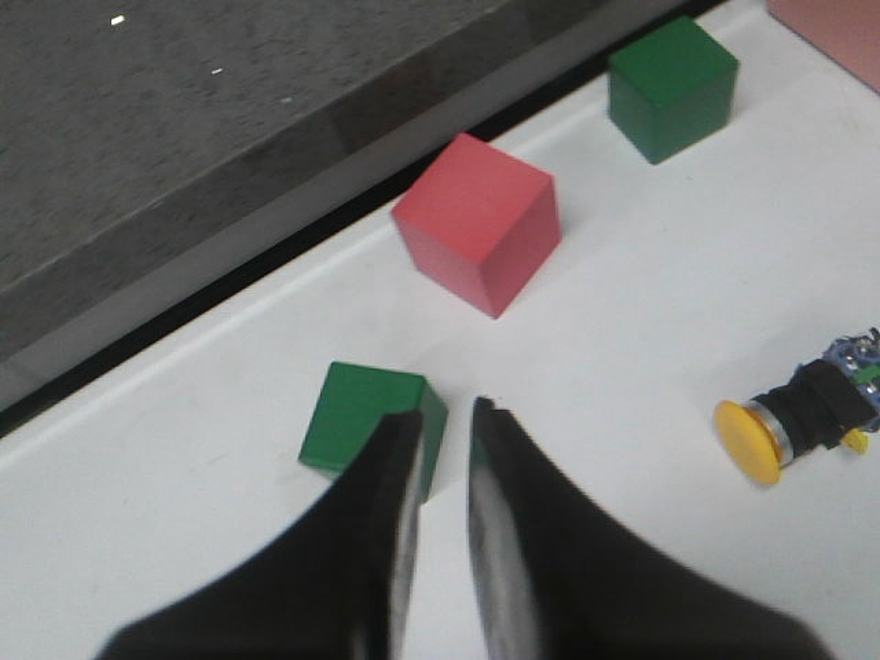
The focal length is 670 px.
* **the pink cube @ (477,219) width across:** 8.0 cm
